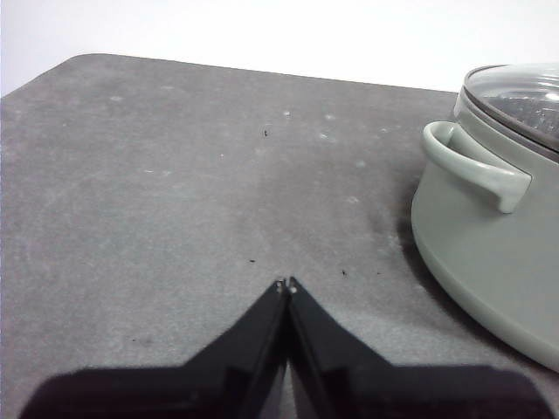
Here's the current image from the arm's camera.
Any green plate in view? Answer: no
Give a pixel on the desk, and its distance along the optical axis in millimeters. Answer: (x=175, y=200), 365 millimeters
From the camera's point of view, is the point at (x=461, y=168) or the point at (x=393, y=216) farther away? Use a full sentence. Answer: Looking at the point at (x=393, y=216) and the point at (x=461, y=168), the one further back is the point at (x=393, y=216).
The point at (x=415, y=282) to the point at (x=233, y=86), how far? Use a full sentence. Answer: The point at (x=415, y=282) and the point at (x=233, y=86) are 463 millimeters apart.
